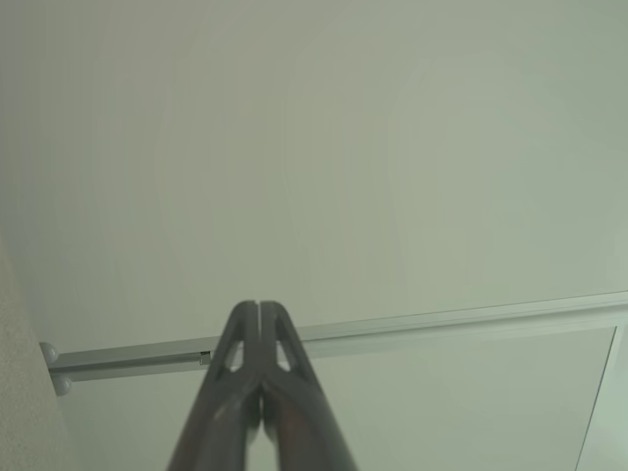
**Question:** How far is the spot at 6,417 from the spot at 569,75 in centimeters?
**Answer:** 77.9 cm.

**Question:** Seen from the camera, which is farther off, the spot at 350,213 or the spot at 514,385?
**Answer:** The spot at 514,385.

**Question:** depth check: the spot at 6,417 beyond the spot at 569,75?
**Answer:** No.

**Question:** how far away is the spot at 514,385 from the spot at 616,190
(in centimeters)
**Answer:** 38.6 cm.

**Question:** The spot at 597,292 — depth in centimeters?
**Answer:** 80.3 cm.

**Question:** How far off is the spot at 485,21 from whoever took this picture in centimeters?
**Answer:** 61.4 cm.

